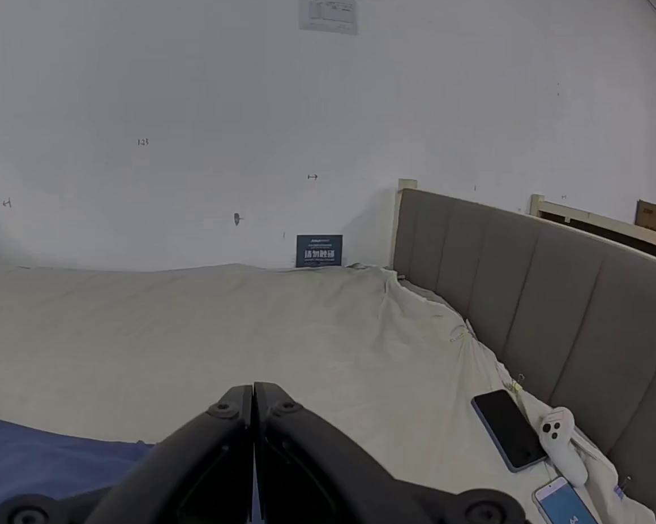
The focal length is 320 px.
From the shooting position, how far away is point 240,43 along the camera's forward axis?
919 millimetres

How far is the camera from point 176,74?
894 millimetres

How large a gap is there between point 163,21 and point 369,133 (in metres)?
0.87

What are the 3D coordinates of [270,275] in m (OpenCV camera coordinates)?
(-0.188, 0.045, 1.042)

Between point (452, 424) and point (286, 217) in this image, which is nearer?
point (452, 424)

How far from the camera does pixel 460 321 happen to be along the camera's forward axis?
0.71m

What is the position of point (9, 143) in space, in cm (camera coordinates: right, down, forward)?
(-120.9, -46.8, 75.5)

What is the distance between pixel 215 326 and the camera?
69.4cm

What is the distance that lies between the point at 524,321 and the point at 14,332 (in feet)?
3.61

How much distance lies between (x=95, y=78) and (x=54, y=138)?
28.1 cm

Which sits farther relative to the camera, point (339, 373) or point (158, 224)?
point (158, 224)

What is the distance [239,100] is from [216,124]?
0.12 m

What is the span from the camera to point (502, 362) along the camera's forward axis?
24.05 inches

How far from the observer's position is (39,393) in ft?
1.18

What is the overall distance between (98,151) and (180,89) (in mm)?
374

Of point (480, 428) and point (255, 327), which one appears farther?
point (255, 327)

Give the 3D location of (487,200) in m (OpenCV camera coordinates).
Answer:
(0.733, -0.265, 1.356)

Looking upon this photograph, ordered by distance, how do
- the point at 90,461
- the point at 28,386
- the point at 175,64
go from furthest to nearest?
the point at 175,64, the point at 28,386, the point at 90,461

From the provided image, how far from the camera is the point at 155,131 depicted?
93.4 cm

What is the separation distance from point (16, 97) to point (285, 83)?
107.9 centimetres

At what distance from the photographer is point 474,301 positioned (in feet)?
2.38

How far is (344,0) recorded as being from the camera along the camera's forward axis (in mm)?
959

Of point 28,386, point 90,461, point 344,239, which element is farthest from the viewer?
point 344,239
